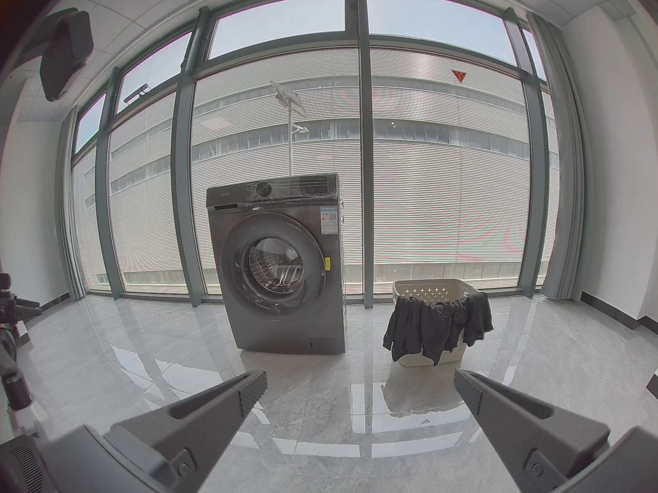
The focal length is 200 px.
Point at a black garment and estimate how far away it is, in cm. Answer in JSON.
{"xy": [402, 338], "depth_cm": 75.9}
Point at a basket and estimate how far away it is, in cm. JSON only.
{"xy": [430, 290], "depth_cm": 99.4}
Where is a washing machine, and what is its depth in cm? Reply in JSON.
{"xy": [276, 241], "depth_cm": 81.6}
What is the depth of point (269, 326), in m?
0.892
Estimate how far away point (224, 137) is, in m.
1.188
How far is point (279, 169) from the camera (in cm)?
128.4
